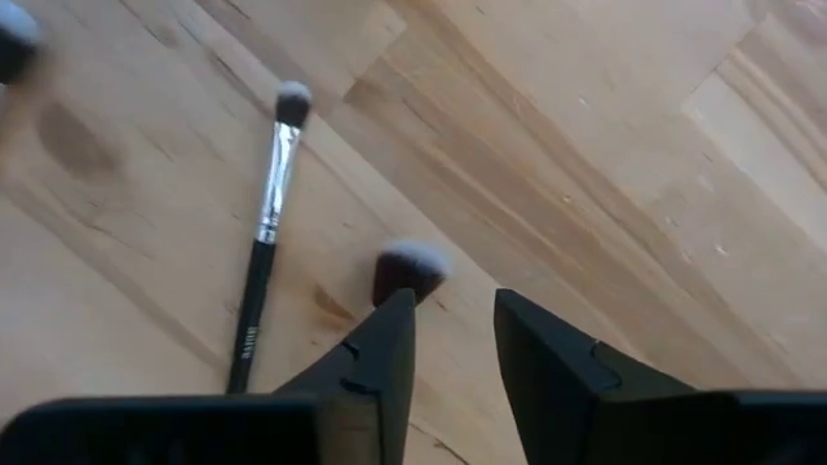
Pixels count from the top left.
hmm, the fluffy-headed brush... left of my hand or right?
Left
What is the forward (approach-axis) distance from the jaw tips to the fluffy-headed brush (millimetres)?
38 millimeters
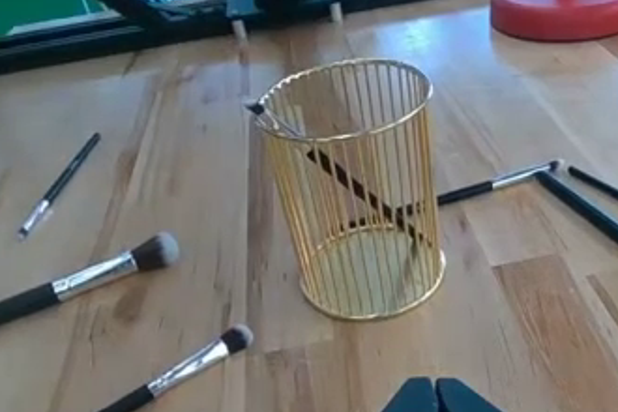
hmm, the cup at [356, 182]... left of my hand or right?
Left
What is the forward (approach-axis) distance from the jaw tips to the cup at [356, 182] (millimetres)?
171 millimeters
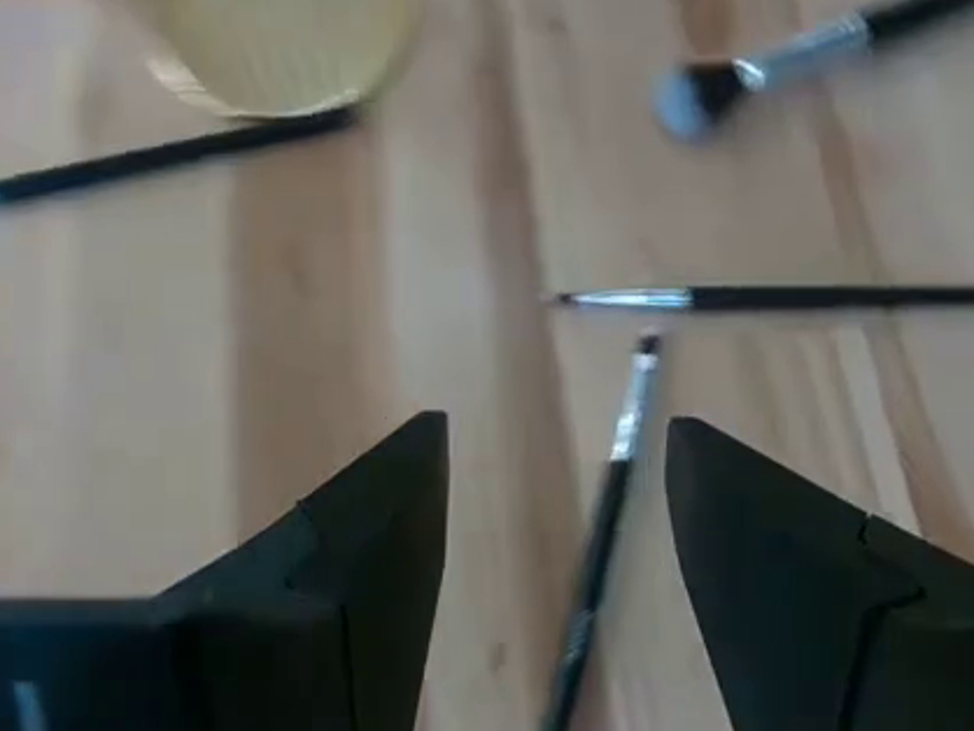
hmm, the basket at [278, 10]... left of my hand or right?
Left
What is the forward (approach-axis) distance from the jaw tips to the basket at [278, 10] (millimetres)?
151 millimeters
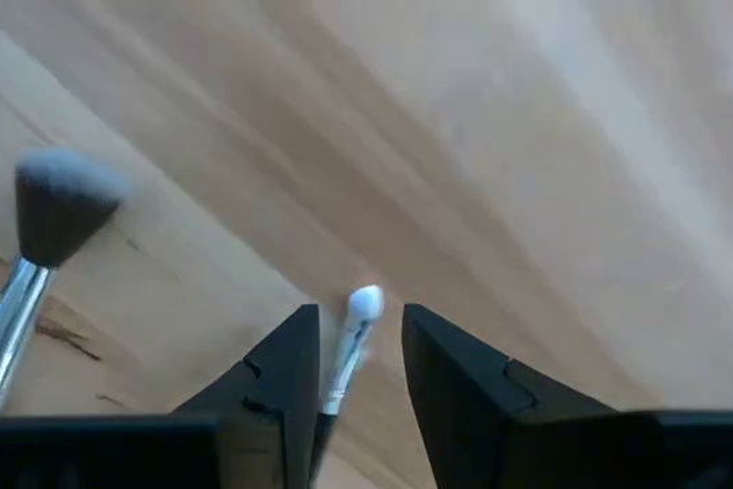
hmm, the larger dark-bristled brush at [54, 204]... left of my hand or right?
Left
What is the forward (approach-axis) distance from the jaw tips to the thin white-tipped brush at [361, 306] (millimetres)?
15 millimeters
